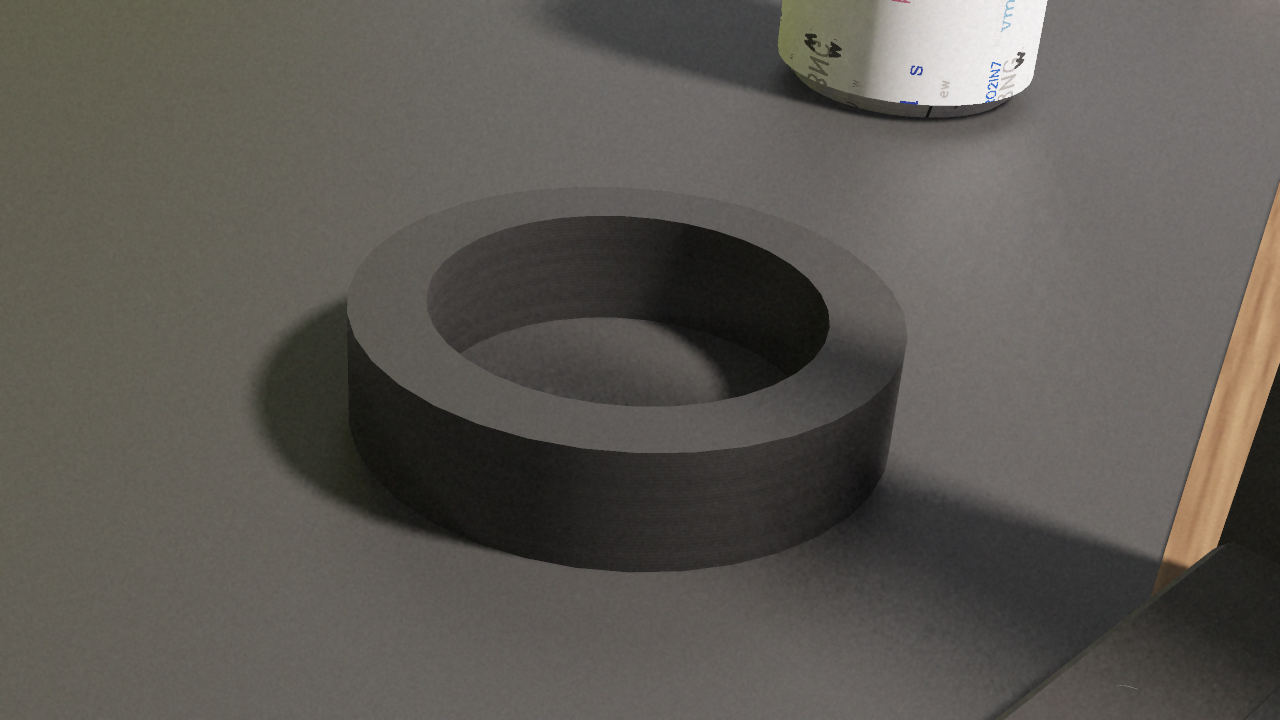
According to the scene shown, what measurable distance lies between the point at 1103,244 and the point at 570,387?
151 mm

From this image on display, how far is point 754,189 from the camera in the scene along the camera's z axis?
17.19 inches

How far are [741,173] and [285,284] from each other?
12.8cm

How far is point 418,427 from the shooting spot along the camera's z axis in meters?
0.296

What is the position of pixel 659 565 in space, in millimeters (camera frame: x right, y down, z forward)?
(3, 35, 294)

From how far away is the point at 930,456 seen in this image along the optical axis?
0.333 metres

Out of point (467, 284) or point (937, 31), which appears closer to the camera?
point (467, 284)

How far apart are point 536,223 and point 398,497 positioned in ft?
0.244

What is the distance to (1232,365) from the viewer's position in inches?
14.63

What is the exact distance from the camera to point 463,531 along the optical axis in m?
0.299

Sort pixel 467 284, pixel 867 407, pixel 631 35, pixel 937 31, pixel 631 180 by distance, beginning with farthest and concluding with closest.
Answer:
pixel 631 35 → pixel 937 31 → pixel 631 180 → pixel 467 284 → pixel 867 407

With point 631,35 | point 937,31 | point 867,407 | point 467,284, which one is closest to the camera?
point 867,407

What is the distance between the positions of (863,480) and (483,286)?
0.090 m

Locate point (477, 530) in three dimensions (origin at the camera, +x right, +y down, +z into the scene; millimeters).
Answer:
(-28, 29, 297)

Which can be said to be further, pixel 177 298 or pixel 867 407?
pixel 177 298

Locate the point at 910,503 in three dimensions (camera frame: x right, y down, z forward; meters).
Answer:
(0.049, 0.026, 0.318)

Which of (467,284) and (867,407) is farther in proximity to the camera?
(467,284)

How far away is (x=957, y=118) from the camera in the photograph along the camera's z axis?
489mm

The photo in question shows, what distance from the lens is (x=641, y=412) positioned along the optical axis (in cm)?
29.4

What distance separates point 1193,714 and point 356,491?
0.478ft

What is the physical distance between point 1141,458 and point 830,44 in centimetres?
18.5

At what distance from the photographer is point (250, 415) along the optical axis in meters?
0.329

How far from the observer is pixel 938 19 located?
467mm
